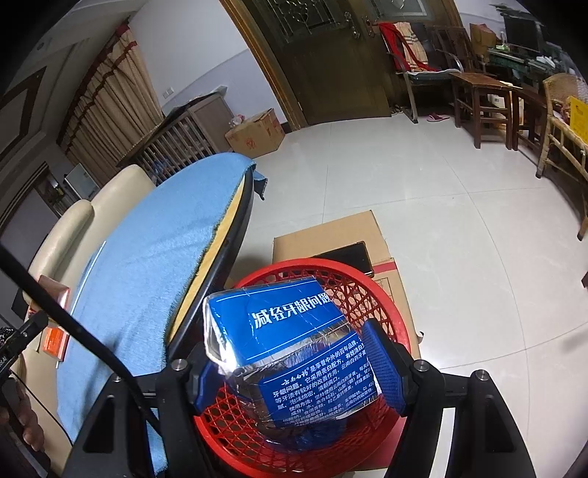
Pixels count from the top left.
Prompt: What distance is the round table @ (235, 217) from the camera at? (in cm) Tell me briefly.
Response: About 29.2cm.

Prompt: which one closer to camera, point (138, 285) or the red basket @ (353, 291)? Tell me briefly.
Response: The red basket @ (353, 291) is in front.

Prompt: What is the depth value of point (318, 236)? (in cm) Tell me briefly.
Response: I'd estimate 45.3cm.

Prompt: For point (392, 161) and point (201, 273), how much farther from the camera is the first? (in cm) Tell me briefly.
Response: 100.9cm.

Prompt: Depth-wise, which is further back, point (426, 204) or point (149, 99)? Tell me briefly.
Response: The farther one is point (149, 99).

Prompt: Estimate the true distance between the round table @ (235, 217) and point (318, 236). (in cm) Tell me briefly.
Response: About 20.4cm, straight-line.

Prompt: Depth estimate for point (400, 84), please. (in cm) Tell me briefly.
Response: Close to 151.5cm.

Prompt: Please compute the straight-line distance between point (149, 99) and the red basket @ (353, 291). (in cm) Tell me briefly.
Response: It's about 327.3cm.

